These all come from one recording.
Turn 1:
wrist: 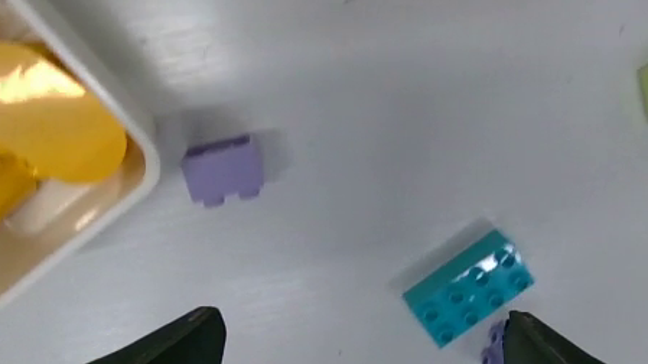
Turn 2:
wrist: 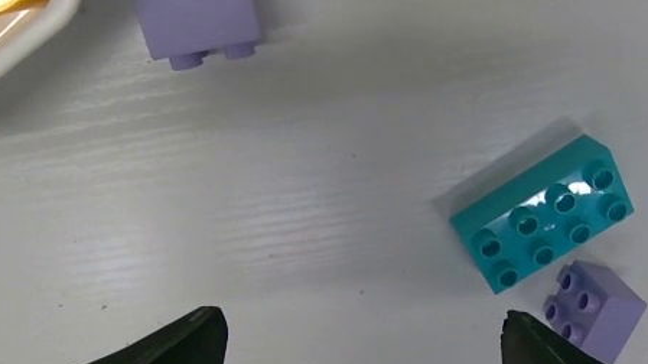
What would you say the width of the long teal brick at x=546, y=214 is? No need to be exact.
I'd estimate 4 cm.
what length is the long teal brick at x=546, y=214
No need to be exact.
It's 6 cm long.
